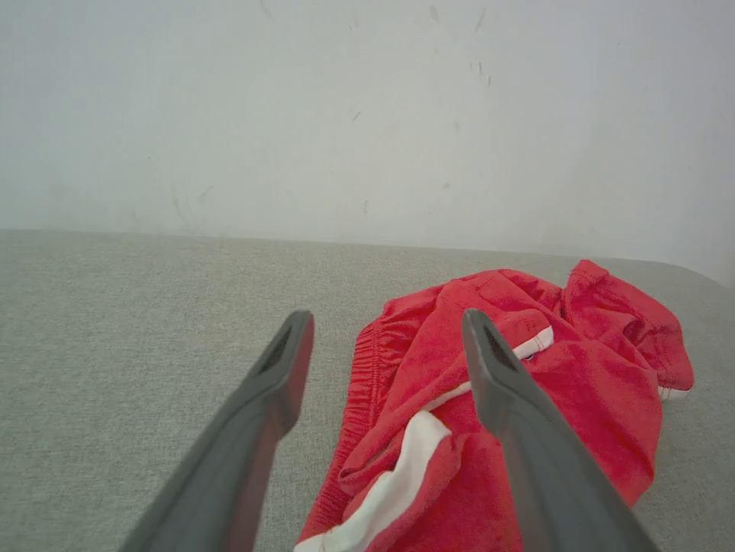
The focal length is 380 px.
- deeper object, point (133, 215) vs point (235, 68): point (133, 215)
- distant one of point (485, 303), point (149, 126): point (149, 126)
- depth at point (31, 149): 50.0 centimetres
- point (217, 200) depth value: 56.7 centimetres
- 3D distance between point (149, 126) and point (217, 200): 11.9 centimetres
